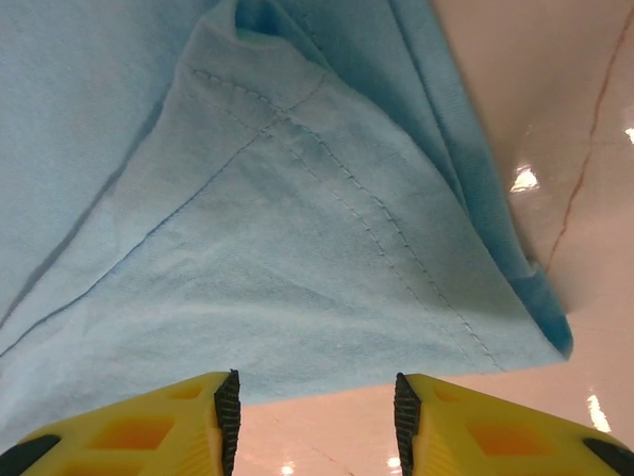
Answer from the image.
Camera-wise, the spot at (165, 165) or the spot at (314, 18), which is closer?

The spot at (314, 18)

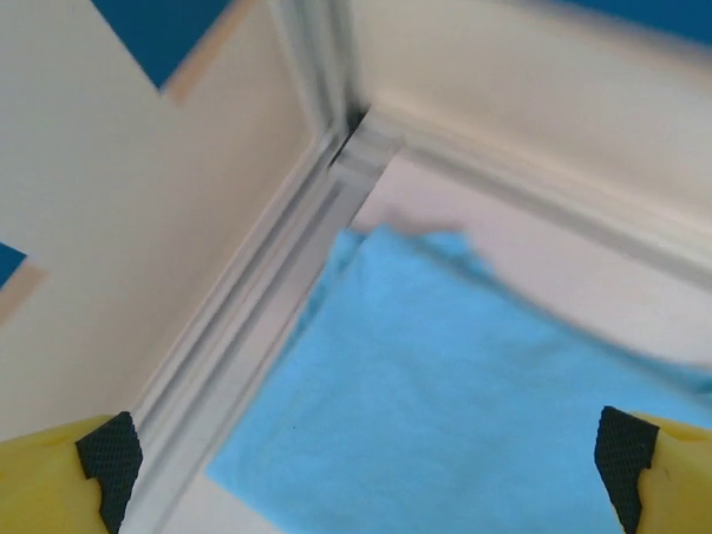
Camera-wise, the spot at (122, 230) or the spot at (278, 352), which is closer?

The spot at (122, 230)

